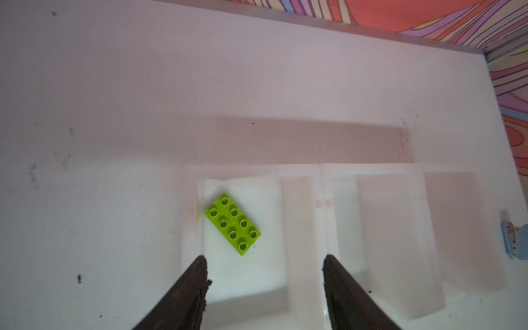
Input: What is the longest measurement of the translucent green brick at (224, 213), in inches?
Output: ~2.4 inches.
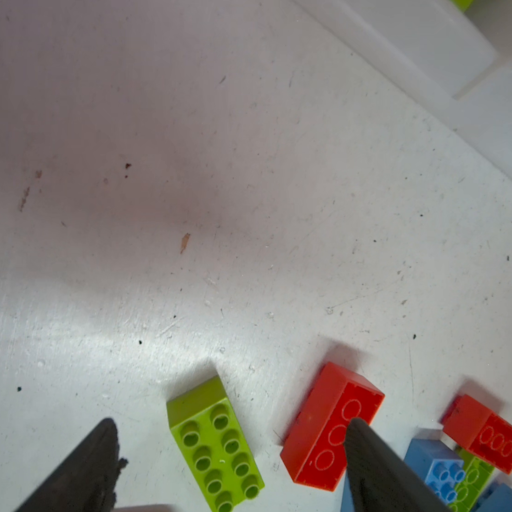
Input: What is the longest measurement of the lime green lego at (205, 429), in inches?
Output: ~2.6 inches.
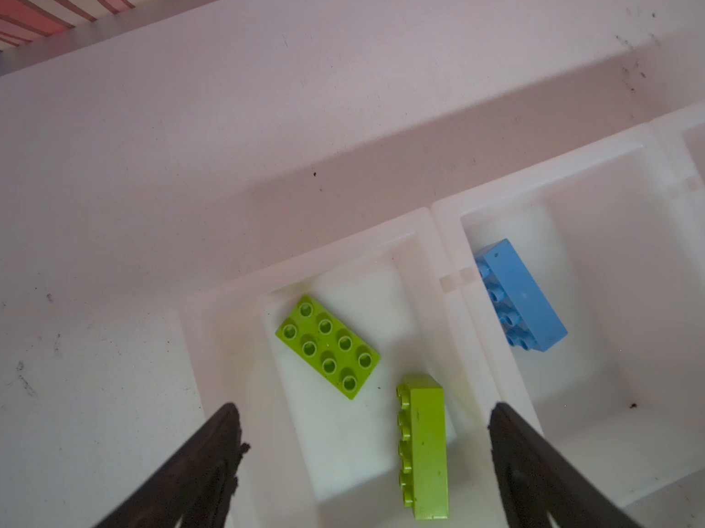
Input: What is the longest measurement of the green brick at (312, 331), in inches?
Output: ~2.5 inches.
